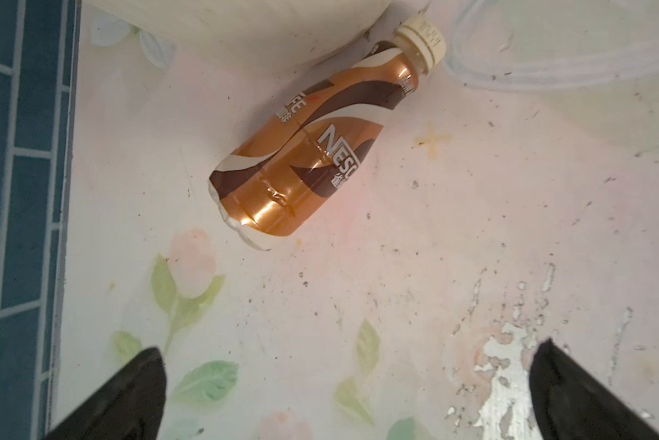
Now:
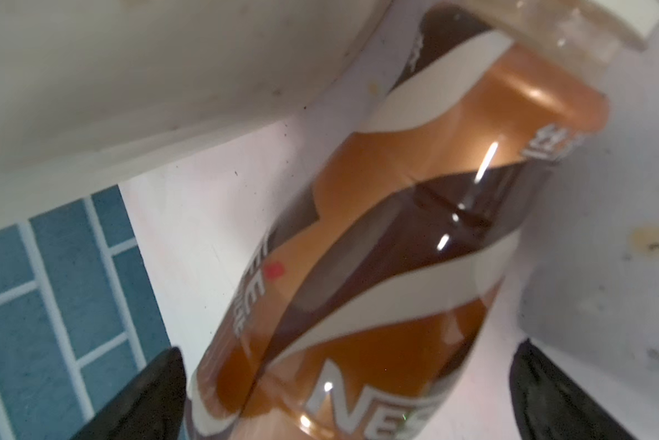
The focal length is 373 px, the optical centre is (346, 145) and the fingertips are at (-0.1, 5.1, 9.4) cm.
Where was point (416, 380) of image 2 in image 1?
[356, 141]
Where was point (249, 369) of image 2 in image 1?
[290, 131]
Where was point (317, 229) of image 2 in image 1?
[332, 88]
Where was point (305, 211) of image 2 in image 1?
[326, 83]
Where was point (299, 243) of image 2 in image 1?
[323, 91]
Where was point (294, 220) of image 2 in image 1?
[320, 86]
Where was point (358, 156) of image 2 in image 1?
[350, 71]
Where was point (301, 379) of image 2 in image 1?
[318, 131]
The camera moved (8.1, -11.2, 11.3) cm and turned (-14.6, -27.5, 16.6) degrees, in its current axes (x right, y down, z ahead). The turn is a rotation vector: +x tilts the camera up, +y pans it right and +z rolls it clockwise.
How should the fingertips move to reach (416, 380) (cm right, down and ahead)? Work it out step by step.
In image 1: (356, 141)
Lens distortion: small
Without the rotation = (356, 141) rotated by (14.6, 27.5, -16.6) degrees = (538, 2)
Disparity in y = 2 - 380 = -378 px
Pixels from centre = 2 - 145 = -143 px
Depth = (focal length * move down - pixels from centre * move ahead) / disparity = (373 * (-11.2) - (-143) * 11.3) / (-378) = (-4177.6 - (-1615.9)) / (-378) = -2561.7 / (-378) = 6.8 cm
Right of the camera ≈ 1.3 cm
Down from the camera ≈ 4.0 cm
From the fingertips = (right, down, depth) - fingertips = (1.3, 4.0, 6.8) - (-0.1, 5.1, 9.4) = (1.4, -1.1, -2.6) cm
Would the fingertips close on that exact spot? no
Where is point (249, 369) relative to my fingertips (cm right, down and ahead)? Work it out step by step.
In image 1: (290, 131)
Lens distortion: small
Without the rotation = (290, 131) rotated by (14.6, 27.5, -16.6) degrees = (457, 20)
Disparity in y = 20 - 369 = -349 px
Pixels from centre = 20 - 145 = -125 px
Depth = (focal length * move down - pixels from centre * move ahead) / disparity = (373 * (-11.2) - (-125) * 11.3) / (-349) = (-4177.6 - (-1412.5)) / (-349) = -2765.1 / (-349) = 7.9 cm
Right of the camera ≈ -2.0 cm
Down from the camera ≈ 4.4 cm
From the fingertips = (right, down, depth) - fingertips = (-2.0, 4.4, 7.9) - (-0.1, 5.1, 9.4) = (-1.9, -0.7, -1.5) cm
Would the fingertips close on that exact spot? maybe
